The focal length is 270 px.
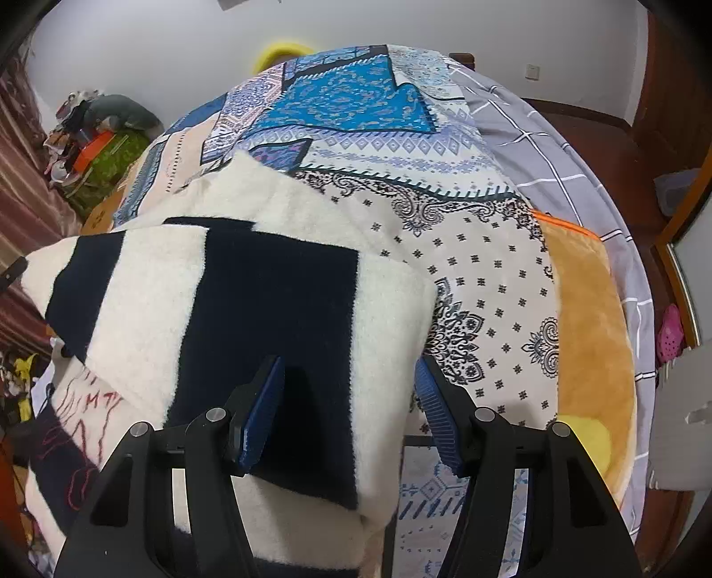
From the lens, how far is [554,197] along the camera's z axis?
0.236 meters

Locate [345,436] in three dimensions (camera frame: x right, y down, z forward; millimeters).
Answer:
(-1, 69, 122)

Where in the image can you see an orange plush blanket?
(592, 355)

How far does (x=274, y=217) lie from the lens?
0.192 metres

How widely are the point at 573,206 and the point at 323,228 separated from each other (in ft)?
0.922

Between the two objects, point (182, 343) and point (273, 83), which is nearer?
point (182, 343)

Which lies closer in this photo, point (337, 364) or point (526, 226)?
point (337, 364)

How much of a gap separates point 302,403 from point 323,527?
0.222 ft

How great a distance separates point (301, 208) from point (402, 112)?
0.243 metres

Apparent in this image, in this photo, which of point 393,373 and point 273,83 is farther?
point 273,83

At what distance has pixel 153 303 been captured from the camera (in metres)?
0.153

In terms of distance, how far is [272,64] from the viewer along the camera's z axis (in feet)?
3.134

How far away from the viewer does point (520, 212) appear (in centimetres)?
20.7

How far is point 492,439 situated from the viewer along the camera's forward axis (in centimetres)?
6.2

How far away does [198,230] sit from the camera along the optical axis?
17.4cm

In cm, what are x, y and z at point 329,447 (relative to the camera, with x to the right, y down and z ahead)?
(-0.9, 7.4, 11.9)

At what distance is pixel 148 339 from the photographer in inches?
5.57

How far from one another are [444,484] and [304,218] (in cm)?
21.2

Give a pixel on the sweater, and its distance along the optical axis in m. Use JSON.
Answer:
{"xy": [276, 303], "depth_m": 0.151}
